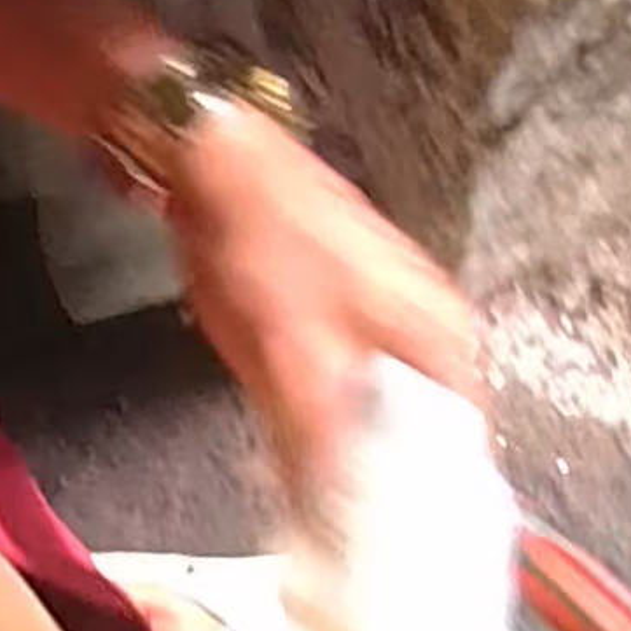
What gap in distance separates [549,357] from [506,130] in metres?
0.26

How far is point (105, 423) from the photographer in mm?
692

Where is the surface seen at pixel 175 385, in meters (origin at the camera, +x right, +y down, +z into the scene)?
(-0.087, 0.044, 0.695)

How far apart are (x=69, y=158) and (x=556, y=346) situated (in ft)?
1.05

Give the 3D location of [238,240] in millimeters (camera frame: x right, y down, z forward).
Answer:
(-21, -20, 308)

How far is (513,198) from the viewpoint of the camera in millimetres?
536

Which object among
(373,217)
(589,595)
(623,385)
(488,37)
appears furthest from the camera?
(623,385)

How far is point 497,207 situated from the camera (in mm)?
538

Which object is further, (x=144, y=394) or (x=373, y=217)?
(x=144, y=394)

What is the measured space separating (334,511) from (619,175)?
35.6cm

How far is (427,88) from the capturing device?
462mm

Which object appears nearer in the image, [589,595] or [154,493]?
[589,595]

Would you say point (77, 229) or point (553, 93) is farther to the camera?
point (77, 229)

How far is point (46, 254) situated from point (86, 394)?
0.302 feet

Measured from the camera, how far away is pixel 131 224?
0.70m

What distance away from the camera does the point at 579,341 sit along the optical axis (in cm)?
67.6

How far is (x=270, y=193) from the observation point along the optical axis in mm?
310

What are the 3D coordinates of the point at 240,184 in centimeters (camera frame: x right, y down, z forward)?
(-2.0, -3.6, 31.0)

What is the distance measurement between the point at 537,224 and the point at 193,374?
23.9cm

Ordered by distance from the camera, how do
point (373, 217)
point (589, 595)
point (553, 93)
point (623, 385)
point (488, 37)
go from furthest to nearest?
point (623, 385) → point (553, 93) → point (488, 37) → point (373, 217) → point (589, 595)

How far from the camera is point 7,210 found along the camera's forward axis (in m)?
0.73

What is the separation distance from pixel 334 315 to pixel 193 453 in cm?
40.3

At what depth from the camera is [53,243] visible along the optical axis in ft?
2.33
